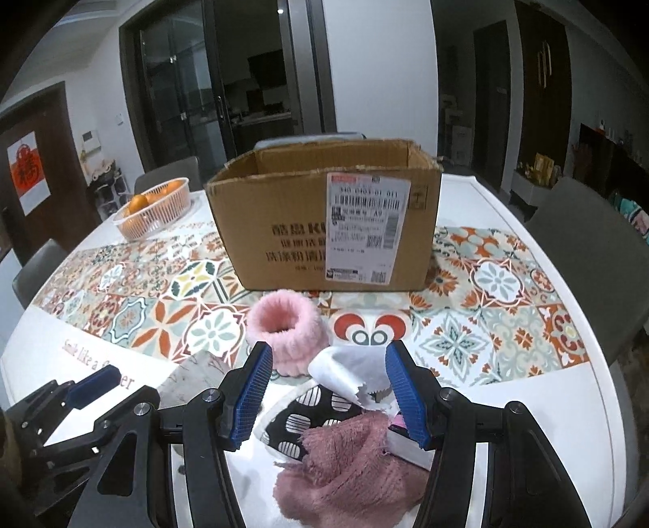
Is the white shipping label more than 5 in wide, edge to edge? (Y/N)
N
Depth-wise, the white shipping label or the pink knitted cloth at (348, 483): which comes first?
The pink knitted cloth
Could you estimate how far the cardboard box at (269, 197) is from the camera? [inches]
About 8.7 in
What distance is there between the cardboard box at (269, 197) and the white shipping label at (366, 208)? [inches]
About 3.5 in
